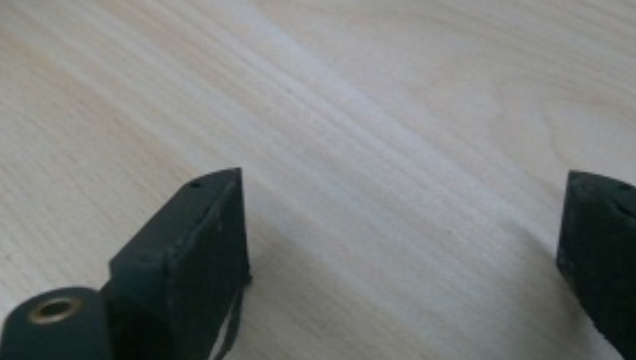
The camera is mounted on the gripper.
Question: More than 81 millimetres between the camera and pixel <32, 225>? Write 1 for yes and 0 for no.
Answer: 1

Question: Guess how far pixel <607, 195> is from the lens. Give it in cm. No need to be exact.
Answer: 8 centimetres

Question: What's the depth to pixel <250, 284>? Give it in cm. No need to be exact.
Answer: 11 centimetres

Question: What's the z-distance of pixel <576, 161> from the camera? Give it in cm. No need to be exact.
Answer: 12 centimetres

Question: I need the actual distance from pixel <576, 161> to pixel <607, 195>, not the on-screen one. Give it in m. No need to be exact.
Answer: 0.04 metres

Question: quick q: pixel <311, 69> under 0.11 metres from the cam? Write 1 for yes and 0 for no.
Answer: 0

